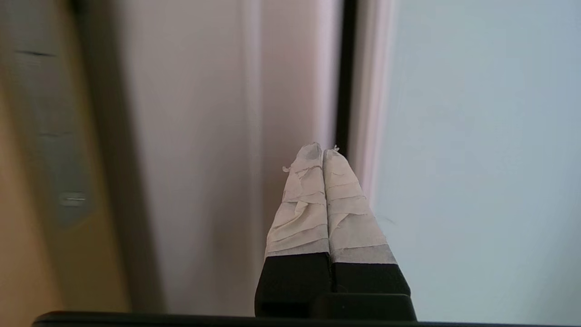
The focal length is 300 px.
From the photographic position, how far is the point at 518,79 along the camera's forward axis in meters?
0.236

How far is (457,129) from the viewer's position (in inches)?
9.93

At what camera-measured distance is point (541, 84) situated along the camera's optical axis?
23.6 cm

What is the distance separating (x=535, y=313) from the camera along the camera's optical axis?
0.305 m

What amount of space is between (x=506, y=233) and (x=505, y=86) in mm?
139

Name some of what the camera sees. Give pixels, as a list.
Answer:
- metal plate (63, 181)

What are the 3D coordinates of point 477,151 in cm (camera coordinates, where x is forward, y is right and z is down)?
(25.7, 16.4, -1.5)

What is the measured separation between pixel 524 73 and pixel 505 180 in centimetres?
9.3

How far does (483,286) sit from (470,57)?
0.226m

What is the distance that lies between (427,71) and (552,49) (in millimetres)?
94

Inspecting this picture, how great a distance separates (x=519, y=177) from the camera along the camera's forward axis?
0.261 m

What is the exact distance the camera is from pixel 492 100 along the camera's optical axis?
24.3 cm

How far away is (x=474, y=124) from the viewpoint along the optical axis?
250mm

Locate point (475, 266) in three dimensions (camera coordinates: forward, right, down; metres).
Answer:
(0.292, 0.184, 0.099)

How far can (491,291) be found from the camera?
0.300m
